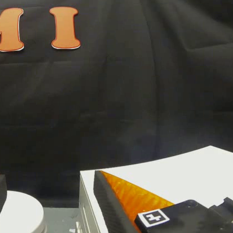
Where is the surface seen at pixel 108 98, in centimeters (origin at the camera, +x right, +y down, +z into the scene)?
(-5.1, -13.0, 111.9)

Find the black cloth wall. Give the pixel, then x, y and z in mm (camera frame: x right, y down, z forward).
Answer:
[45,108], at (-423, -55, 1002)

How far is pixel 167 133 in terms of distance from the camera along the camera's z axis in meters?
1.26

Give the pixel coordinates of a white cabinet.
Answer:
[189, 174]

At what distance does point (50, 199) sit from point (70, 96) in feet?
2.88

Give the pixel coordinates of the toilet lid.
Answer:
[22, 219]

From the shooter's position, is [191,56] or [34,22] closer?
[34,22]

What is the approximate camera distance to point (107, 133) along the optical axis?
115.6 cm

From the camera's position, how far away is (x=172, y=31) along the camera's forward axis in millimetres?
1141

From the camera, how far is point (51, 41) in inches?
37.44

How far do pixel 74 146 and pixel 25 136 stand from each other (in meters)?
0.32

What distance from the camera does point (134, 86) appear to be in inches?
45.69

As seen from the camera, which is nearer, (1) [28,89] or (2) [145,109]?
(1) [28,89]

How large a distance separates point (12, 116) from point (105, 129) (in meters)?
0.59

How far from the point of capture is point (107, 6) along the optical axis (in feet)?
3.40

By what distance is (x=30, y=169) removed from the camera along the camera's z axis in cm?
104.5

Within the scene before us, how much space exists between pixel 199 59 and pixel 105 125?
2.897ft

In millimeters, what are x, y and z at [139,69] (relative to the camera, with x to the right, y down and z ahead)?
(171, -343, 1157)

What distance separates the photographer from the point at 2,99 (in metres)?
0.91
